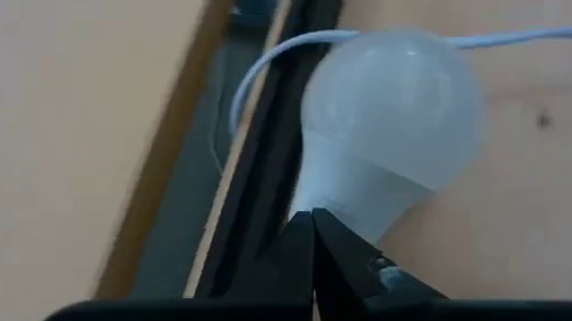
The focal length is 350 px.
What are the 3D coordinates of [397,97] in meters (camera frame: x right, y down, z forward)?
(0.032, -0.018, 0.103)

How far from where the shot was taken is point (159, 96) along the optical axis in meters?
0.172

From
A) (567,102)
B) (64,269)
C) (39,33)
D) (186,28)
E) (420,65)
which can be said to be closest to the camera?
(420,65)

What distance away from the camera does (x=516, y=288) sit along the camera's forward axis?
118 millimetres

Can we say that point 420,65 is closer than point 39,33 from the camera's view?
Yes

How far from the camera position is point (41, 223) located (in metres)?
0.167

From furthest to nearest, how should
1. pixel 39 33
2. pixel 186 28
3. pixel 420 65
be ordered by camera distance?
pixel 39 33, pixel 186 28, pixel 420 65

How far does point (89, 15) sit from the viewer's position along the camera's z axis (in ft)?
0.668

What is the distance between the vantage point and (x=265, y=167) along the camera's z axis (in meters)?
0.135

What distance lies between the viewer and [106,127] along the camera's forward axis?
175mm

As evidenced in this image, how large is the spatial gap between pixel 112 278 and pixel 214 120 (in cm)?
8.2

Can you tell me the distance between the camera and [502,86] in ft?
0.459

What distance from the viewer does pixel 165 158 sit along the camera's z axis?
0.165 meters

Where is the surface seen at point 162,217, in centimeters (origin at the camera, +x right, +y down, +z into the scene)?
(-5.4, 2.5, 15.3)

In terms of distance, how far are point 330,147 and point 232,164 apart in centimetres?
4.7

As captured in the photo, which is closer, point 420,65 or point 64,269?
point 420,65

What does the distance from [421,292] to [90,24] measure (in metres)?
0.219

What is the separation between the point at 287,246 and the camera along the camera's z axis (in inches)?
3.10

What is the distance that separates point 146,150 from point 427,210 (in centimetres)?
12.4

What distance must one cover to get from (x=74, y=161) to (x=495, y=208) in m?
0.187

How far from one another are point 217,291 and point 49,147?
12.6 cm

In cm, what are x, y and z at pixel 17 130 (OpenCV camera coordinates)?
(-14.6, -1.7, 19.0)

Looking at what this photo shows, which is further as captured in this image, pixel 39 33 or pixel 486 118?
pixel 39 33
